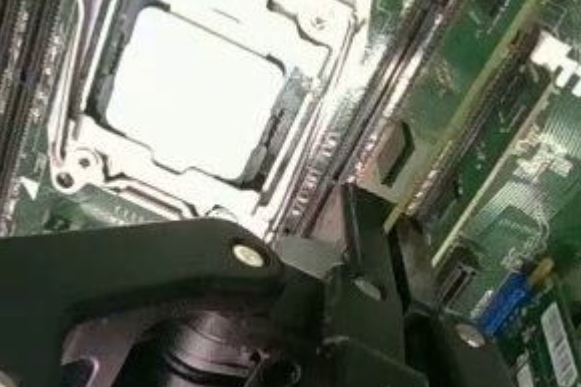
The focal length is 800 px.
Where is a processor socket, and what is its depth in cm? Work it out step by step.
Pixel: (199, 89)
Endpoints: (76, 17), (343, 87)
Size in pixels = √((343 - 76)² + (87 - 17)²) = 276 px
Actual size ≈ 7.6 cm
Distance from the camera = focal length × actual size / size in pixels = 800 × 7.6 / 276 = 22.0 cm
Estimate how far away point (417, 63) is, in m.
0.217
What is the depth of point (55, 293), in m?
0.088
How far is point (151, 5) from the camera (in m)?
0.212
